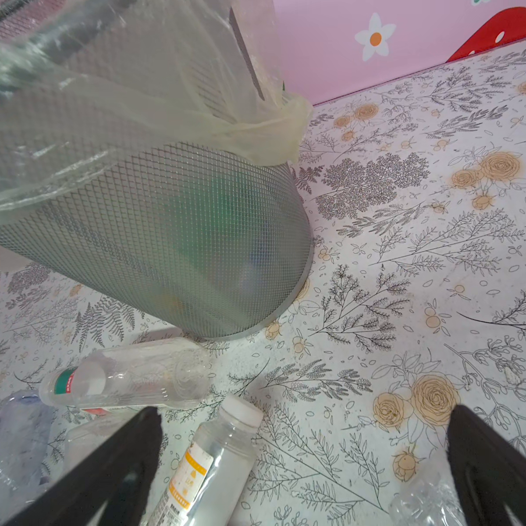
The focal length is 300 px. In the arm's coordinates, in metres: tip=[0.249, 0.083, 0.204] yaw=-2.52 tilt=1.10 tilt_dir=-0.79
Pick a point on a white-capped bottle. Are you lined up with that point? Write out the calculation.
White-capped bottle: at (218, 449)
Spot straight below the gripper: (375, 462)
Gap right in the picture ≈ -0.123 m
Gap up in the picture ≈ 0.007 m
Picture right, in the arm's axes = (cos(yaw), sin(yaw)) = (cos(-2.52), sin(-2.52)) = (-0.813, -0.582)
Picture up, in the arm's axes = (-sin(yaw), cos(yaw)) = (0.582, -0.813)
Move = gap right * picture right + gap up * picture up = -0.123 * (-0.813, -0.582) + 0.007 * (0.582, -0.813) = (0.104, 0.066) m
Goal = tip + move = (0.249, 0.083) + (0.104, 0.066) = (0.353, 0.149) m
Distance to move = sqrt(0.104^2 + 0.066^2) = 0.123 m
Lined up (within 0.02 m)? 0.123 >= 0.02, so no
